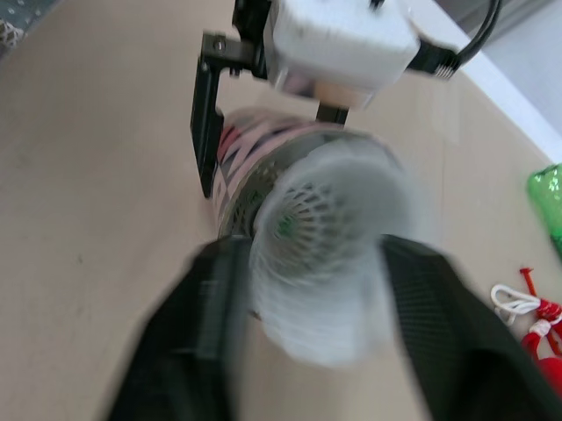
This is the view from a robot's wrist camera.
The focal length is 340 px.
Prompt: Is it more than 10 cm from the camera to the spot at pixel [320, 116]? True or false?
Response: True.

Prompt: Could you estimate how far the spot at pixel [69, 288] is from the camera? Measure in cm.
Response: 18.8

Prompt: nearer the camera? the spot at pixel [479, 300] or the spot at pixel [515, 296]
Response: spot at pixel [479, 300]

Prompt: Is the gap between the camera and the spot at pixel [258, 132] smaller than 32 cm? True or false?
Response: True.

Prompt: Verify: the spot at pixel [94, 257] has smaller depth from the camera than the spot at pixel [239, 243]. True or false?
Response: False.

